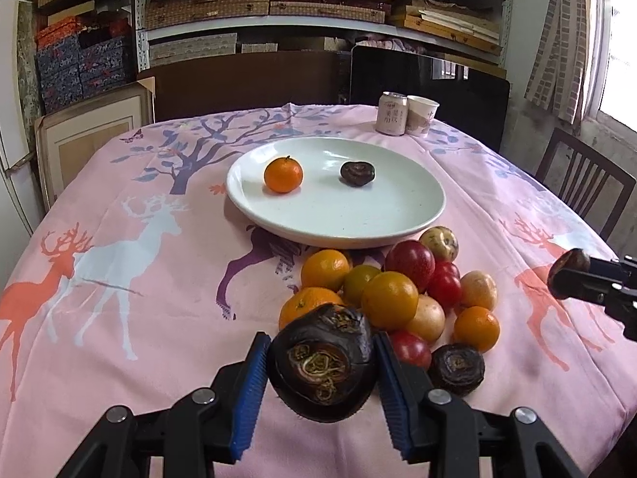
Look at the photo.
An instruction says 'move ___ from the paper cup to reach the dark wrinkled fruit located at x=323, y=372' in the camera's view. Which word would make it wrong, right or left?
right

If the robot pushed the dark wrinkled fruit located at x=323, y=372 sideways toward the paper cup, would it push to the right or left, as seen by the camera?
right

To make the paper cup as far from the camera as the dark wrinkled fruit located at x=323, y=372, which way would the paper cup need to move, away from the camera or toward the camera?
toward the camera

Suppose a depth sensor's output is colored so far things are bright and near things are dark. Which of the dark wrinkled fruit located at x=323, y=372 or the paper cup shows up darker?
the dark wrinkled fruit

